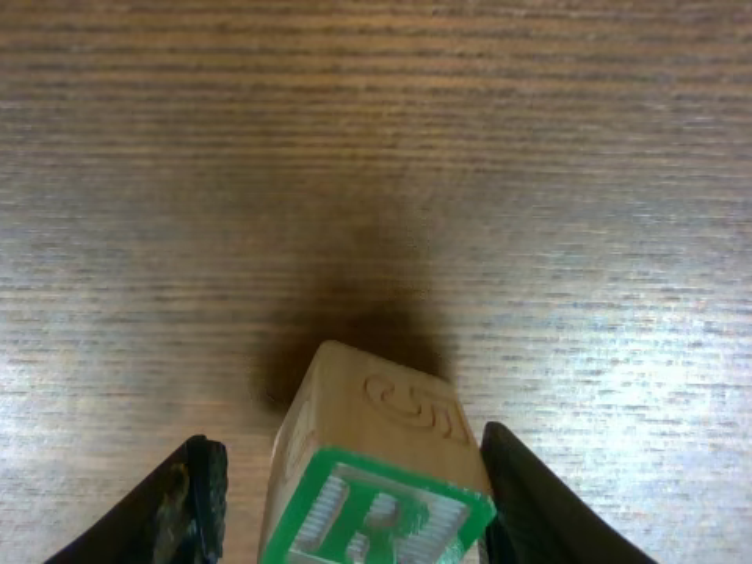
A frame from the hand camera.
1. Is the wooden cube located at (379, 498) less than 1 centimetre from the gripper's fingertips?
nope
